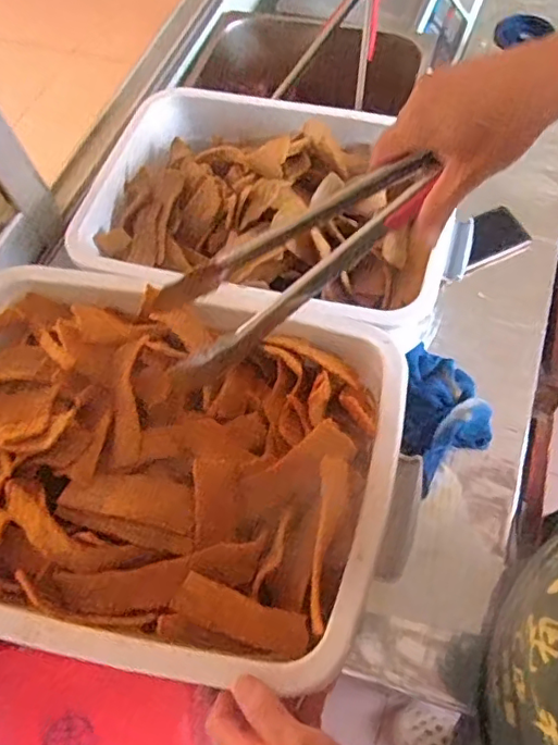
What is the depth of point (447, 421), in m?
0.722
